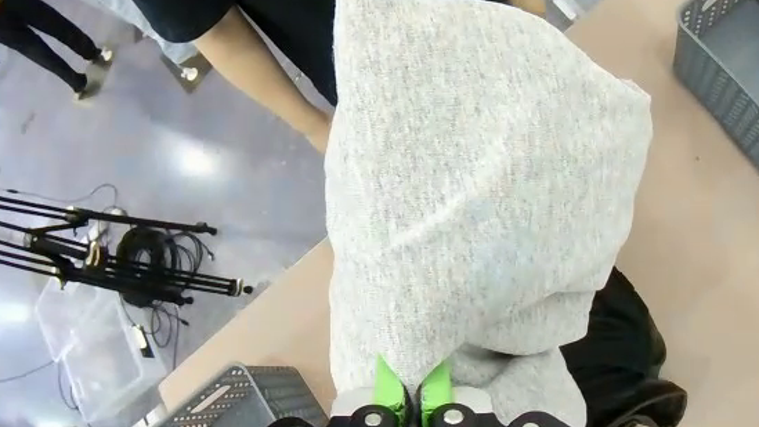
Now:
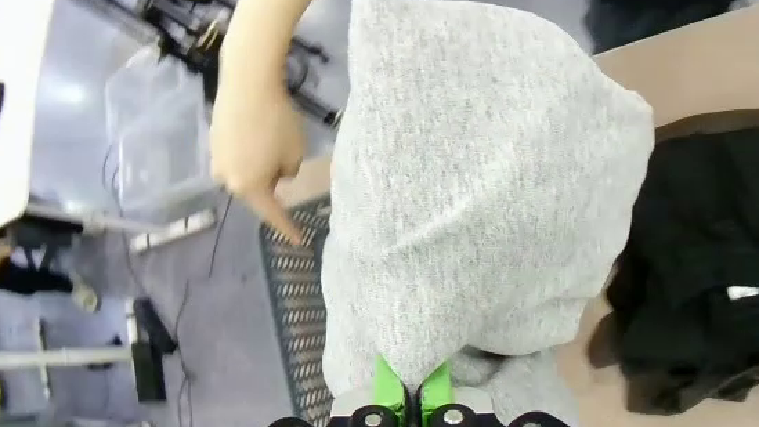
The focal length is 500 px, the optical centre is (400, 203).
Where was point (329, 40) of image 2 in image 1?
[211, 216]
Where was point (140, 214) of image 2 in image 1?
[105, 423]
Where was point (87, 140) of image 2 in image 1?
[37, 364]
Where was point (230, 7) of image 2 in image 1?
[104, 219]
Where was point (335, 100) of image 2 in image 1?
[234, 268]
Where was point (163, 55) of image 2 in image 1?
[64, 282]
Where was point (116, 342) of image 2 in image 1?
out of view
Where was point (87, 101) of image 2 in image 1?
[25, 327]
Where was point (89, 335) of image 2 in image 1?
out of view
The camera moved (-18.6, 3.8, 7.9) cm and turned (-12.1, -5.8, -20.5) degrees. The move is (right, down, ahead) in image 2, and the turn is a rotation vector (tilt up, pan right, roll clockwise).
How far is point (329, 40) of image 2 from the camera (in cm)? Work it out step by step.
In image 1: (211, 216)
Lens distortion: too large to triangulate
Depth ≈ 183.4 cm
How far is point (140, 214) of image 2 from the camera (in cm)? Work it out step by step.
In image 1: (105, 423)
Lens distortion: too large to triangulate
Depth ≈ 207.1 cm
